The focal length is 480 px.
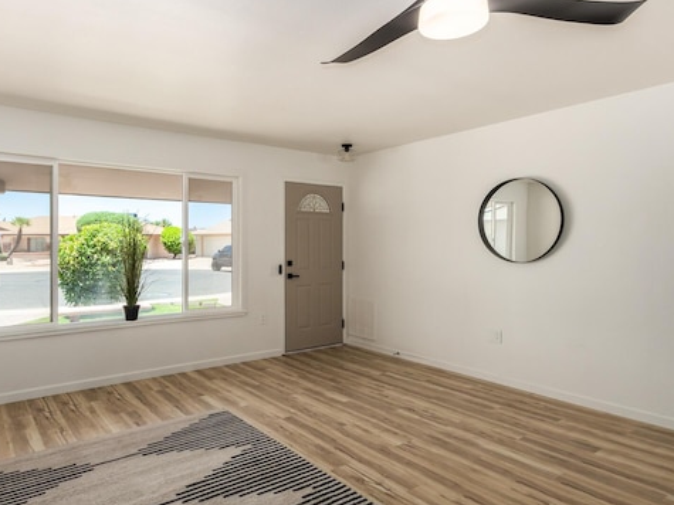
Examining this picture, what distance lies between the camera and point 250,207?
5215 mm

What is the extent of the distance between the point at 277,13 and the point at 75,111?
2.46 meters

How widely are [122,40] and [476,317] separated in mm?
3813

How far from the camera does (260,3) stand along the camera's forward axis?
7.19 feet

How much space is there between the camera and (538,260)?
14.0ft

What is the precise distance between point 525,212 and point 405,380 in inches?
74.2

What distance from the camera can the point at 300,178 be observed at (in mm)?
5626

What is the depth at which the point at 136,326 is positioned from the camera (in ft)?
14.5

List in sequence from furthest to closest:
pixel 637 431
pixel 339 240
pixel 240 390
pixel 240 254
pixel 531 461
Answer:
pixel 339 240 > pixel 240 254 > pixel 240 390 > pixel 637 431 > pixel 531 461

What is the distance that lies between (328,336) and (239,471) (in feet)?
10.9

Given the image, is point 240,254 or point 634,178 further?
point 240,254

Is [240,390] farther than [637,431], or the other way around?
[240,390]

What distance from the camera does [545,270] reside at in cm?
424

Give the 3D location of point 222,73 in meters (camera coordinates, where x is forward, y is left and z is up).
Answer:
(3.06, 0.76, 1.18)

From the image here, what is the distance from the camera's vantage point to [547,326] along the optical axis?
424 cm

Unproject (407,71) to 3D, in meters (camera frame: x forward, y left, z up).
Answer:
(3.14, -0.46, 1.19)

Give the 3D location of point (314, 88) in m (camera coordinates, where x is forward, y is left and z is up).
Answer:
(3.42, 0.17, 1.19)

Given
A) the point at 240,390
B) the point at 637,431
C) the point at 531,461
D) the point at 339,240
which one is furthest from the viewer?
the point at 339,240

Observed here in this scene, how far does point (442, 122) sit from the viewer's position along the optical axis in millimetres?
4487

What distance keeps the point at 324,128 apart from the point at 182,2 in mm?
2485

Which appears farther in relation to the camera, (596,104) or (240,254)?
(240,254)

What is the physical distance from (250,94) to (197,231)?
1.90 m

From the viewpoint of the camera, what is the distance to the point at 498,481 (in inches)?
106
